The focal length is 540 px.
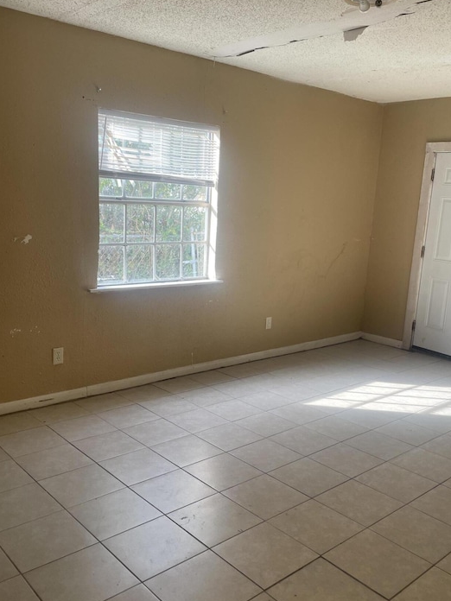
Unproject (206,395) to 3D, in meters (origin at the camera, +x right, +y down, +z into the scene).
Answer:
(-0.14, 0.71, 4.03)

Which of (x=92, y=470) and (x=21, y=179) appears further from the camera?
(x=21, y=179)

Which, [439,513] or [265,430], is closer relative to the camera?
[439,513]

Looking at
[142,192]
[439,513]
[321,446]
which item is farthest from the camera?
[142,192]

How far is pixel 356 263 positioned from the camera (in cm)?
578

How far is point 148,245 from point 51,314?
34.9 inches

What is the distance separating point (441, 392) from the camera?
434 cm

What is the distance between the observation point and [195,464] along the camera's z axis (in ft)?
9.75

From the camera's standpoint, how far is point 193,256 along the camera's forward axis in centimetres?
440

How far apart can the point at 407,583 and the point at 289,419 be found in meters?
1.61

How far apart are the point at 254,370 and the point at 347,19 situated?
2.80m

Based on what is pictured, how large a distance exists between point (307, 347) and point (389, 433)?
79.3 inches

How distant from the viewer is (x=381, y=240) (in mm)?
5752

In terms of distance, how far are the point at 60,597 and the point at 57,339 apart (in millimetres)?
1980

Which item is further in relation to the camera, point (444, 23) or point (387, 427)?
point (387, 427)

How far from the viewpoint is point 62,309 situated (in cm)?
368

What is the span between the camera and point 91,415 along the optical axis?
358cm

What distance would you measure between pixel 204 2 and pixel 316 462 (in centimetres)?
257

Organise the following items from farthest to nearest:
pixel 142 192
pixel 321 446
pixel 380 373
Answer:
pixel 380 373
pixel 142 192
pixel 321 446

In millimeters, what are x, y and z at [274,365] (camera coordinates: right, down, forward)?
(442, 589, 4889)

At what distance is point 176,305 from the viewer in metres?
4.28

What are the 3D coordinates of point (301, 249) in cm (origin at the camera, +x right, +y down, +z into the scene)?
(73, -49, 516)

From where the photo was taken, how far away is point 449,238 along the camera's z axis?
5195 millimetres
